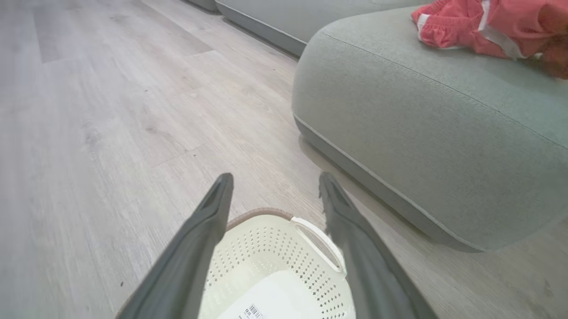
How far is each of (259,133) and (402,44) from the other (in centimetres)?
48.5

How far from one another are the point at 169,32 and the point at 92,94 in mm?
716

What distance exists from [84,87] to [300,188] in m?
0.955

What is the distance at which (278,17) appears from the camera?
110.5cm

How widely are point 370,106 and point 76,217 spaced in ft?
2.354

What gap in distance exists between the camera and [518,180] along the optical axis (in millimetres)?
315

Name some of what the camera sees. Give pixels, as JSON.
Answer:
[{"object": "white handle", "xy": [324, 239]}, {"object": "sticker", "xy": [250, 311]}]

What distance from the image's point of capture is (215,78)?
97.7 centimetres

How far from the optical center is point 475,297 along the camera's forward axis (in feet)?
1.483

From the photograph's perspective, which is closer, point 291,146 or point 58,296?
point 58,296

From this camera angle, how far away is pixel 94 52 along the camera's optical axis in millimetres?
1058

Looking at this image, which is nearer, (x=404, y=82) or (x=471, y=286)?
(x=404, y=82)

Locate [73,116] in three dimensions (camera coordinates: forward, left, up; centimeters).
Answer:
(72.8, 72.7, 12.8)

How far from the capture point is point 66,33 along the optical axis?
3.944ft

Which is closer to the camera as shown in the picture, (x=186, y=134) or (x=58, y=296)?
(x=58, y=296)

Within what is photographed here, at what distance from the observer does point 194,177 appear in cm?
60.6

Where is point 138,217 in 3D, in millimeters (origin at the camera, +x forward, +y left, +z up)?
(511, 344, -155)

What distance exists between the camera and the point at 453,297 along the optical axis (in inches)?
17.77
